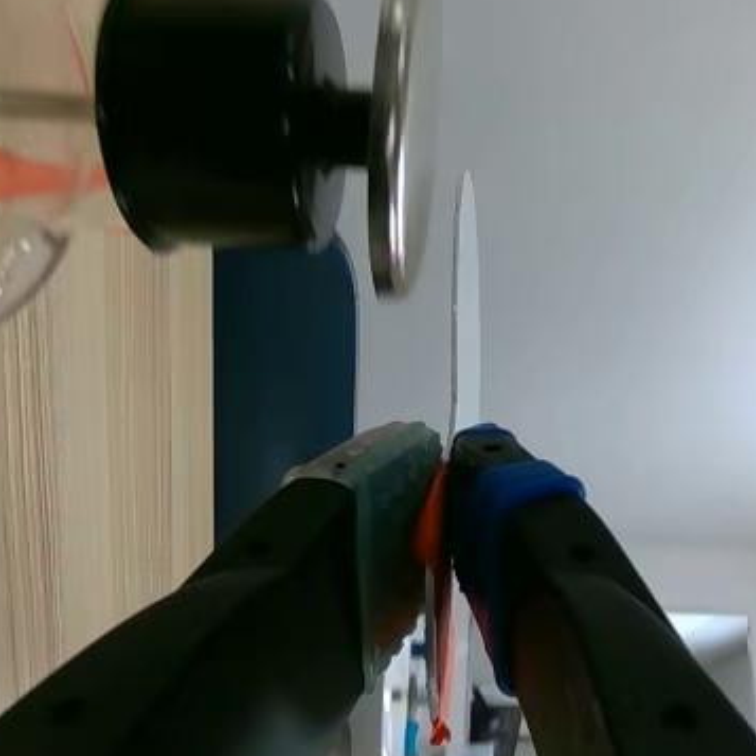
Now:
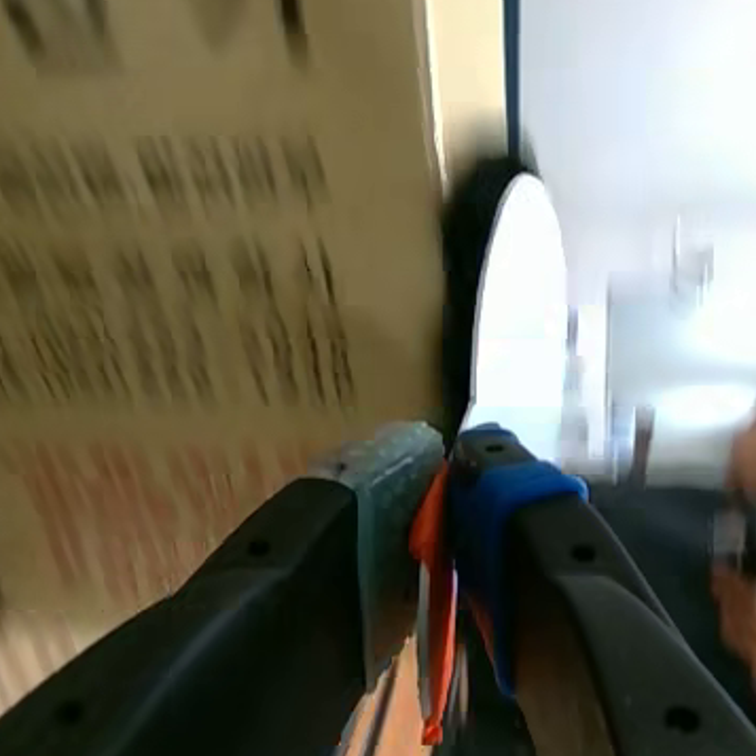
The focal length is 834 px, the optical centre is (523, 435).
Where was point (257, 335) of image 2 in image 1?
out of view
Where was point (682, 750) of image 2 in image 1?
on the gripper
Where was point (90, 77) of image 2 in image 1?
out of view
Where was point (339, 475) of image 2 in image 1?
on the gripper
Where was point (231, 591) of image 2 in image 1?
on the gripper
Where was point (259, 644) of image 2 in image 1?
on the gripper
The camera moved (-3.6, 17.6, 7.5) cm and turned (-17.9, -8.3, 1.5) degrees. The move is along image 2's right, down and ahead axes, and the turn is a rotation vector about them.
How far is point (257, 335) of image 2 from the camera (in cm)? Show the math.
In image 1: out of view, so can't triangulate
Estimated depth: about 13.7 cm
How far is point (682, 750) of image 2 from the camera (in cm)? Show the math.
In image 1: it moves with the camera, so can't triangulate
Estimated depth: about 6.0 cm
